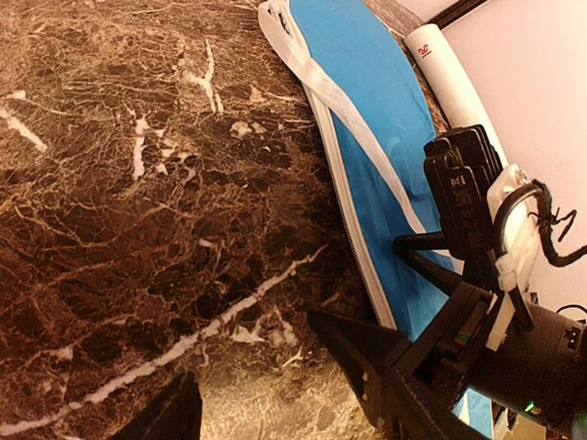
Please indicate whether the blue fabric at (x=351, y=45) is to the left or right of the robot's gripper in the image. Format: JSON
Answer:
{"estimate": "right"}
Based on this camera view, which vertical direction (up or down) moves the gripper toward the white strap at (x=296, y=59)? Format: JSON
Answer:
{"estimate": "up"}
Toward the blue fabric at (x=351, y=45), how far does the white strap at (x=296, y=59) need to go in each camera direction: left/right, up/down, forward/back? Measure in inches. Positive means left and down and forward. Format: JSON
Answer:
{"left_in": -2.3, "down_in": -2.2, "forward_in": 2.4}
